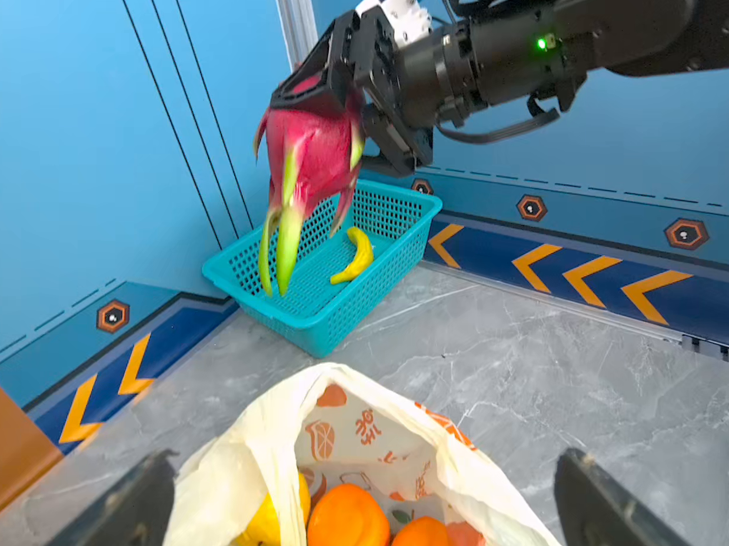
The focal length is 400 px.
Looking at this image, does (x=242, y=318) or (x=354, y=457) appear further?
(x=242, y=318)

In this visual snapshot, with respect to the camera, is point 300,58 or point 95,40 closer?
point 95,40

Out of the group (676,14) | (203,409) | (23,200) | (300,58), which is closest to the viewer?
(676,14)

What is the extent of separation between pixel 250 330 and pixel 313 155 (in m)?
0.431

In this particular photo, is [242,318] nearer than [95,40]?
No

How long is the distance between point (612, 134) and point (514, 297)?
25.5cm

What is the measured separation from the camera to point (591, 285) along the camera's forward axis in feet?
2.090

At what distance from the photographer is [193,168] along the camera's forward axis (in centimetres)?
60.9

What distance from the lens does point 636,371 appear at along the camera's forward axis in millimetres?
501

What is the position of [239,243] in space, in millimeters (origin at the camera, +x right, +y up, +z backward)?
(-215, 51, -678)

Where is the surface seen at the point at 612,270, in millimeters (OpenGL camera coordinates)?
(379, 6, -604)

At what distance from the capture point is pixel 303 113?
298 mm

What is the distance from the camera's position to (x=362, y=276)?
560 mm

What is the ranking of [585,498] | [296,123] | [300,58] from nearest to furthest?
[585,498]
[296,123]
[300,58]

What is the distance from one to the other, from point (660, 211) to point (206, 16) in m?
0.687

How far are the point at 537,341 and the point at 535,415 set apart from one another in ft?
0.374

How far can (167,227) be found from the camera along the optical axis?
0.601 metres

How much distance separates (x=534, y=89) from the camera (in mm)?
237

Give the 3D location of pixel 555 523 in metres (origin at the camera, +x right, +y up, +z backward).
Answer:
(0.183, -0.223, -0.393)

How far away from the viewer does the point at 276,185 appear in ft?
1.002

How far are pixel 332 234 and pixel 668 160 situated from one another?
0.529 meters

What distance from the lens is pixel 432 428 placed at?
0.276 m

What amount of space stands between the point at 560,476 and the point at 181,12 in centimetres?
65.8
